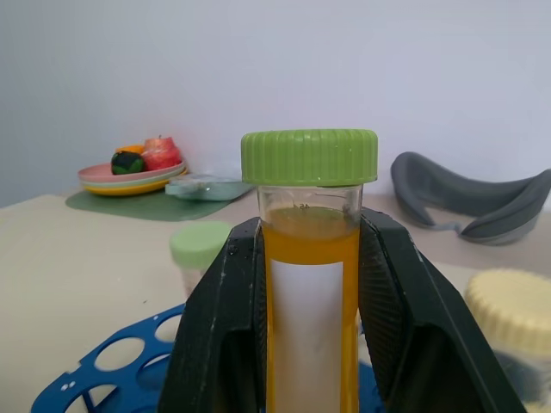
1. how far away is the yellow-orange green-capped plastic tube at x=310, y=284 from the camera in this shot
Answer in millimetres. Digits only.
78
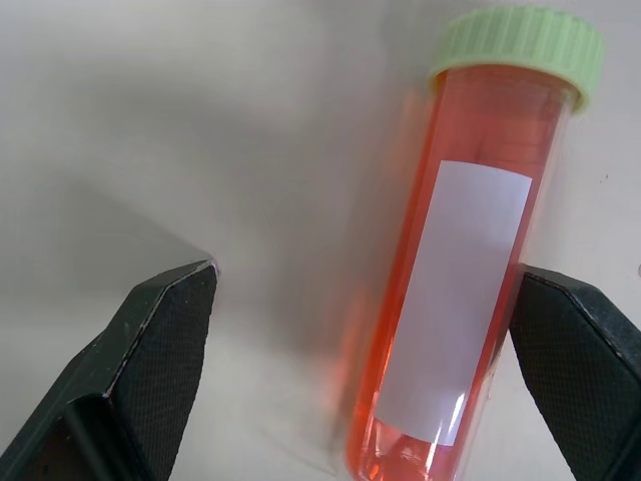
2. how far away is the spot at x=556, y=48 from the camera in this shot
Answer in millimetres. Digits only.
73
